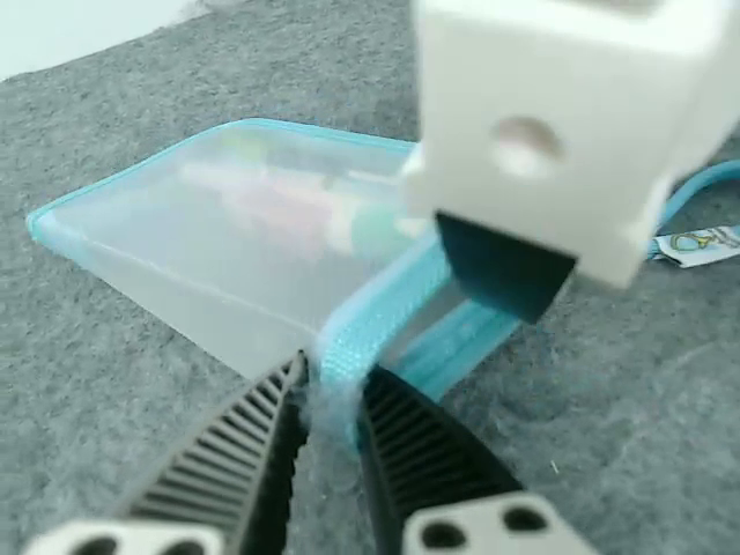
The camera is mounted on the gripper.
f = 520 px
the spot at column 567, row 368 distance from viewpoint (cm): 18.4
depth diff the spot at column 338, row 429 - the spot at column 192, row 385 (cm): -9.5
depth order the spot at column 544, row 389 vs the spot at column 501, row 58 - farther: spot at column 544, row 389
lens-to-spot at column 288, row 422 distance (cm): 10.1
